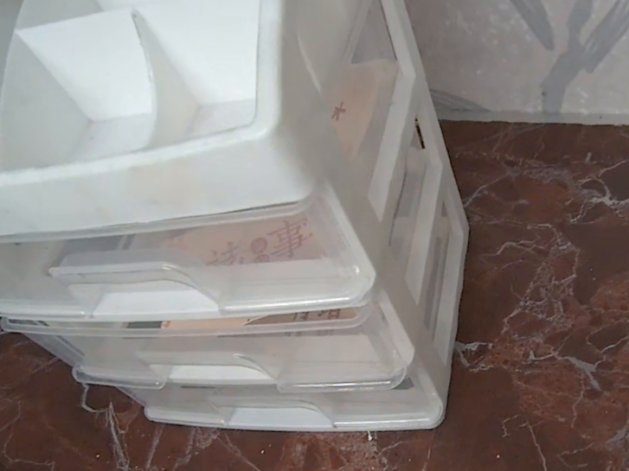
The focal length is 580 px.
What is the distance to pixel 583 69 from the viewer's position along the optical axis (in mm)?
487

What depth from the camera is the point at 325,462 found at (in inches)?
15.05

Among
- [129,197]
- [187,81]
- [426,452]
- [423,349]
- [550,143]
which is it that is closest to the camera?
[129,197]

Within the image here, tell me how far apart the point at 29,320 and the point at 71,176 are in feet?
0.462

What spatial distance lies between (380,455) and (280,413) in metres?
0.075

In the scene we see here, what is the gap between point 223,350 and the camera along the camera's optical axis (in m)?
0.329

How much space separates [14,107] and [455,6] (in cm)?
35.2

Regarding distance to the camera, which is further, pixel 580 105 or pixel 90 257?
pixel 580 105

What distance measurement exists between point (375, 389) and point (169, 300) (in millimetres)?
118

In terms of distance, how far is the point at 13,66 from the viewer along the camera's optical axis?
311 millimetres

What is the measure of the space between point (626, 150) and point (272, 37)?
337mm

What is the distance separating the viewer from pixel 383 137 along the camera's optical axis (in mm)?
328

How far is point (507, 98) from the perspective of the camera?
0.546 meters

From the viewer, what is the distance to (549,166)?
462 mm

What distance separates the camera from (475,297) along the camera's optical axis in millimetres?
413

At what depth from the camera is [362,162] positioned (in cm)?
30.0

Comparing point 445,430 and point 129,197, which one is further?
point 445,430

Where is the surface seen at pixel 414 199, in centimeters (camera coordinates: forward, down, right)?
(37.9, -2.1, 6.7)

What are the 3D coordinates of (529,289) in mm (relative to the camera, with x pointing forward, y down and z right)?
(398, 36, 154)

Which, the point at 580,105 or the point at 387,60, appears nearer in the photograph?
the point at 387,60

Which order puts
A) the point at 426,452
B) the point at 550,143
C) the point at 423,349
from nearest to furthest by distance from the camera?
the point at 423,349
the point at 426,452
the point at 550,143

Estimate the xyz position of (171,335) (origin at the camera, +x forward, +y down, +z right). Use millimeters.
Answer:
(334, 52, -73)

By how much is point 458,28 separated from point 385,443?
1.136 ft
